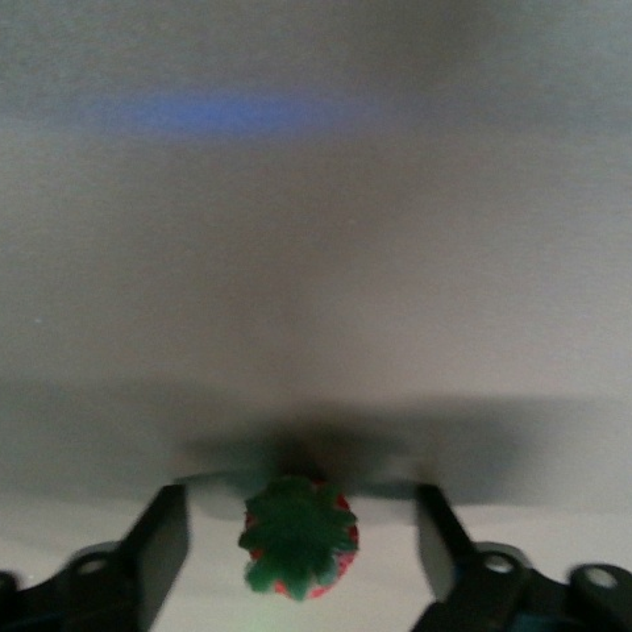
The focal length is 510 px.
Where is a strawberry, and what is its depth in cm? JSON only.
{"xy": [299, 536], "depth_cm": 12.9}
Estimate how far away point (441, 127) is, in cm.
8.8
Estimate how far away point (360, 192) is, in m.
0.096
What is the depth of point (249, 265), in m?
0.106
